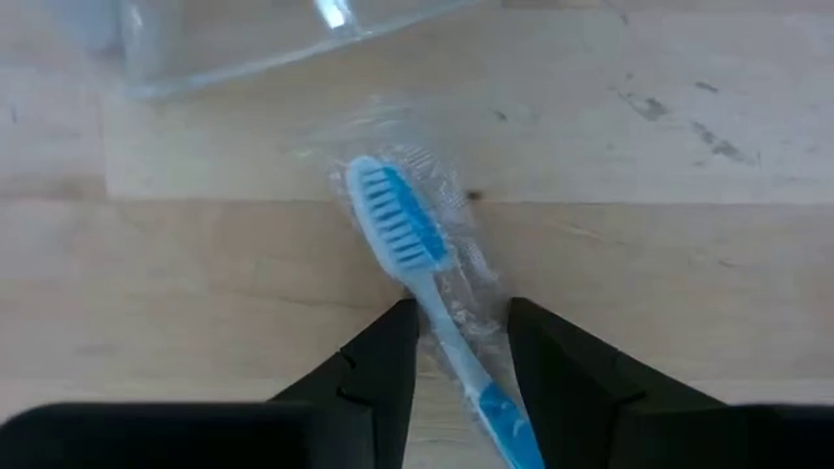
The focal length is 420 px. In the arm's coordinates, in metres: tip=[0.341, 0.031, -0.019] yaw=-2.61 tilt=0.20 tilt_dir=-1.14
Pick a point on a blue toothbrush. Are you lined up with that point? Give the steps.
Blue toothbrush: at (396, 228)
Spot straight below the gripper: (459, 312)
Gap right in the image: about -0.015 m
Gap up in the image: about 0.024 m
Image right, in the arm's axes = (cos(yaw), sin(yaw)) = (cos(-2.61), sin(-2.61)) = (-0.862, -0.507)
Image up, in the arm's axes = (-sin(yaw), cos(yaw)) = (0.507, -0.862)
Move = gap right * image right + gap up * image up = -0.015 * (-0.862, -0.507) + 0.024 * (0.507, -0.862) = (0.025, -0.013) m
Target = tip + move = (0.341, 0.031) + (0.025, -0.013) = (0.366, 0.018) m
Length of the move = sqrt(0.025^2 + (-0.013)^2) = 0.028 m
Lined up (within 0.02 m)? 0.028 >= 0.02, so no
